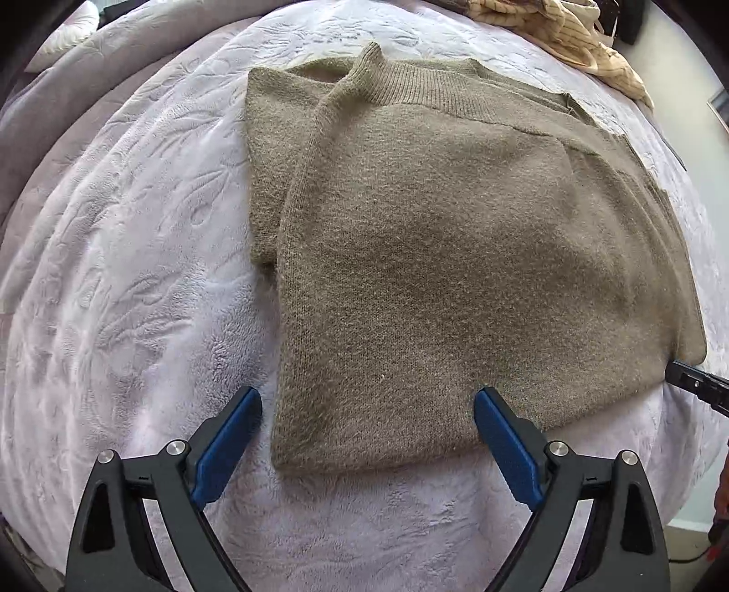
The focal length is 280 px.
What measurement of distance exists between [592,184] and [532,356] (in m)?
0.16

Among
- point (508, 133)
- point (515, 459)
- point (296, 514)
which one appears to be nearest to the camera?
point (515, 459)

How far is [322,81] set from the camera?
151 mm

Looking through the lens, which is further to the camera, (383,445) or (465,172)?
(465,172)

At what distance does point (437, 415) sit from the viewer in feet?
0.34

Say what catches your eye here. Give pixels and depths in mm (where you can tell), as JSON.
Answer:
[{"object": "lavender plush blanket", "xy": [114, 273]}, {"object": "olive-brown knitted sweater", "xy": [455, 254], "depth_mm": 115}]

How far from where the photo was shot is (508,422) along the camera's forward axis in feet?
0.26

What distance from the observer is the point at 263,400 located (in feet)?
0.35

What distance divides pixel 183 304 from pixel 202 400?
1.77 inches

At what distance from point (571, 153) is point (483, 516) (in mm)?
255

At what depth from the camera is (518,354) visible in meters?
0.11

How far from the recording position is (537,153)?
0.15m

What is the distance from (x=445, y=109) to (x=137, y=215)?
0.20 metres

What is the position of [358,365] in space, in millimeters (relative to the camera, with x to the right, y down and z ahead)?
(-3, 20, 104)

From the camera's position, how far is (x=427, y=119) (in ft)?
0.45

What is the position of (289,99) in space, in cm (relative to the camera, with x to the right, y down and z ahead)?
(-4.9, -13.5, 13.8)

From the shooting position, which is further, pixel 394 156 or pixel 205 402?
pixel 394 156

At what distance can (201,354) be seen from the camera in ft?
0.35
